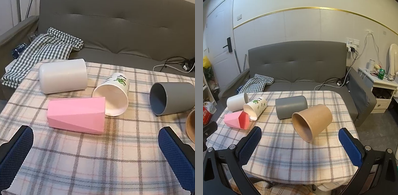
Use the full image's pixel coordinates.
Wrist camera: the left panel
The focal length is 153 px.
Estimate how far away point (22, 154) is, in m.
0.085
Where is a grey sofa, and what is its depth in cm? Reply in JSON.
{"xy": [121, 26], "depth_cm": 91.0}
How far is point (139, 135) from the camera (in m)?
0.266
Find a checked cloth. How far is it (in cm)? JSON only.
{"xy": [41, 53], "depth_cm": 79.2}
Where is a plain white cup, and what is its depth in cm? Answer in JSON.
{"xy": [63, 76], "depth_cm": 30.8}
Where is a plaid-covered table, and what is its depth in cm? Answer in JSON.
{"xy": [101, 162], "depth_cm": 22.0}
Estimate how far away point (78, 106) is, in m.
0.239
